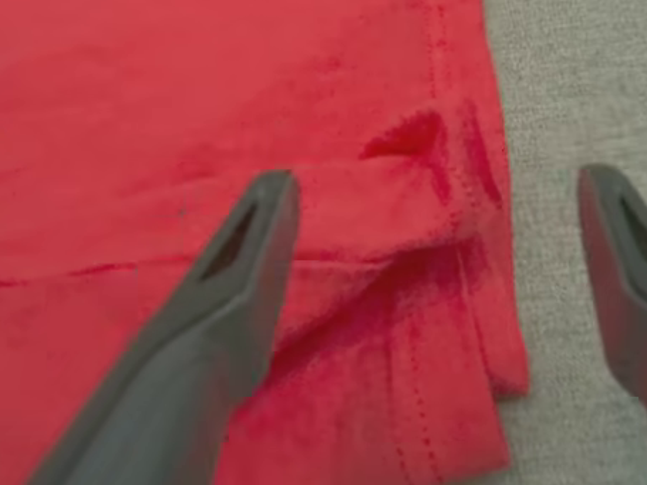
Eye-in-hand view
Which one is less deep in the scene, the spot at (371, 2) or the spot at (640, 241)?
spot at (640, 241)
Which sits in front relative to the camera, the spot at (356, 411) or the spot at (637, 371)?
spot at (637, 371)
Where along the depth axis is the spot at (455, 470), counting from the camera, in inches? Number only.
5.2
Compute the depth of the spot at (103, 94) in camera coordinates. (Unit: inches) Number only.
8.3
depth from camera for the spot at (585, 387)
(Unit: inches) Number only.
5.4
